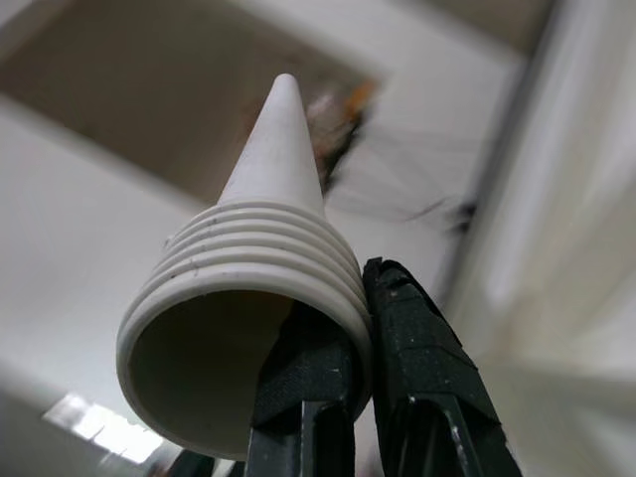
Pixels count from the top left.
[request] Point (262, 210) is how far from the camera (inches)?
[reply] 3.0 in.
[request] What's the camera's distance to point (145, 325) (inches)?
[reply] 2.9 in.
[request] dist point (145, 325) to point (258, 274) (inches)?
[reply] 1.0 in.
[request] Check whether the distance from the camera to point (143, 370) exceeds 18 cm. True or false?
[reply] False.
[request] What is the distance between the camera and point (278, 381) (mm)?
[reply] 62 mm.
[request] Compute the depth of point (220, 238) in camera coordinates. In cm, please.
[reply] 7.2 cm.
